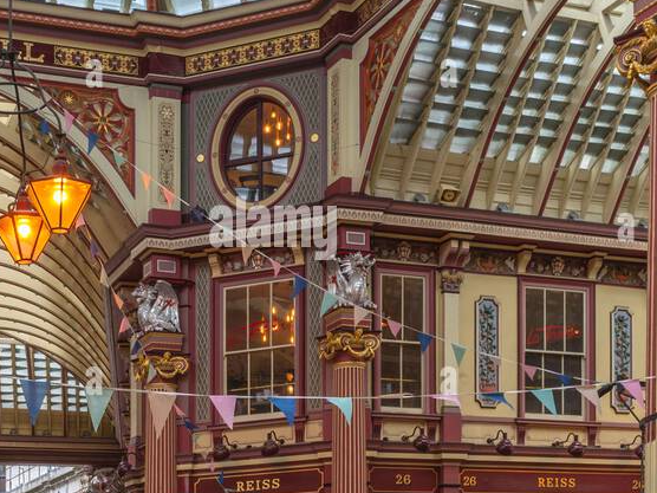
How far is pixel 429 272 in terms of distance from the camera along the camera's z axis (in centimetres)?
2596

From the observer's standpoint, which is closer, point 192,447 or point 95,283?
point 192,447

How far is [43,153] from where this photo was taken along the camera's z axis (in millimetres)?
28376

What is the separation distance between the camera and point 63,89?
1024 inches

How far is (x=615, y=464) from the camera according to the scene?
26.6 m

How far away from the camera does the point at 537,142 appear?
87.6 feet

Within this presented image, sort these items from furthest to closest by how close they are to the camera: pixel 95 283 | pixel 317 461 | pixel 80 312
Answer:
pixel 80 312, pixel 95 283, pixel 317 461

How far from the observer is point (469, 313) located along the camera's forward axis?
1030 inches

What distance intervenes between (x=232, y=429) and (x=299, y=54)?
19.7ft

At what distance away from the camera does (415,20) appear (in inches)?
910

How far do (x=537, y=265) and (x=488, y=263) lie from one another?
35.8 inches

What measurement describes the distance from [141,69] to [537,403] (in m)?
8.42

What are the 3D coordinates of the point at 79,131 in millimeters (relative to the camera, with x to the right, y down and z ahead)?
(-4005, -1845, 26194)

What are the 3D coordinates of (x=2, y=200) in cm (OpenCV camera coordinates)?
(-754, -107, 3758)

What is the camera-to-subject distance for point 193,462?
84.1ft

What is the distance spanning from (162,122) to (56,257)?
10.9 m

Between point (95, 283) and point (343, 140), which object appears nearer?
point (343, 140)

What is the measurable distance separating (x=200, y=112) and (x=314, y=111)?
79.5 inches

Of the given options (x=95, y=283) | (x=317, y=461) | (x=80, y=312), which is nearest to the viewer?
(x=317, y=461)

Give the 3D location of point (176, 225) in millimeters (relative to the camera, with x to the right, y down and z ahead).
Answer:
(-2438, -341, 26135)

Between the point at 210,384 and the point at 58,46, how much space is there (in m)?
5.96

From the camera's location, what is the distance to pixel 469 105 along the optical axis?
25.7 metres

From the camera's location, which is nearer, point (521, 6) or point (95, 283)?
point (521, 6)
